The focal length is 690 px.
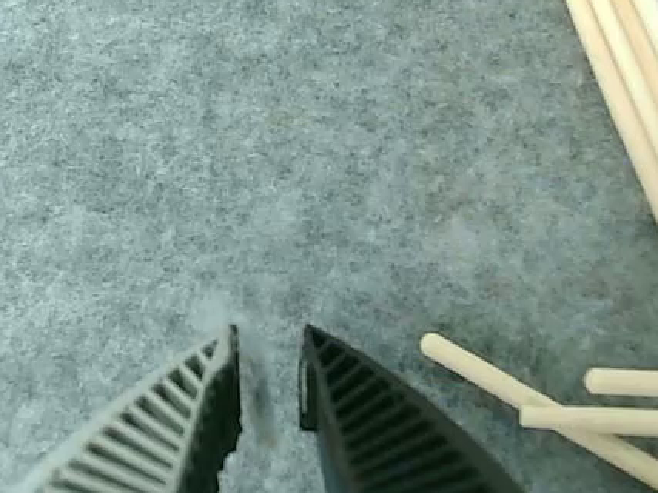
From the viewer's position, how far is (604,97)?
187mm

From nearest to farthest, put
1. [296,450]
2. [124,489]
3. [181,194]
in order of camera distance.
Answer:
1. [124,489]
2. [296,450]
3. [181,194]

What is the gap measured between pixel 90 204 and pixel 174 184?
25 millimetres

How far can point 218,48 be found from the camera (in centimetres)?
20.5

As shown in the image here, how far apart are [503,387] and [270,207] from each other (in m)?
0.076

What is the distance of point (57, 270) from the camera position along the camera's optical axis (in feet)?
0.622

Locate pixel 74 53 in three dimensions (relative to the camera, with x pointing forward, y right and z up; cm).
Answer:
(21.0, -7.8, 5.9)

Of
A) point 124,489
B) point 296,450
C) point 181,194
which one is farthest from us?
point 181,194

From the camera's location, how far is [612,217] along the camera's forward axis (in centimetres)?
18.0

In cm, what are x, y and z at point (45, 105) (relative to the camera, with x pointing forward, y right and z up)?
(20.6, -8.5, 4.2)

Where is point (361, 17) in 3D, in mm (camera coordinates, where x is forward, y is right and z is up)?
(204, 10, 68)

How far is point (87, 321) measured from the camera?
185 mm

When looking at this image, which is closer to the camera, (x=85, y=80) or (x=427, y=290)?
(x=427, y=290)

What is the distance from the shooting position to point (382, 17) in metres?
0.203

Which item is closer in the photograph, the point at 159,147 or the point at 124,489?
the point at 124,489

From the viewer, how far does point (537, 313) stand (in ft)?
0.575

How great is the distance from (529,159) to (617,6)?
50mm

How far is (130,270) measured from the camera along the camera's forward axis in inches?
7.39

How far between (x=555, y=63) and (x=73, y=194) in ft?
0.460

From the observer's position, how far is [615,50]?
0.615 feet

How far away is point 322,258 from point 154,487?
9.9cm

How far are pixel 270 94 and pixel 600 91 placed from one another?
91mm
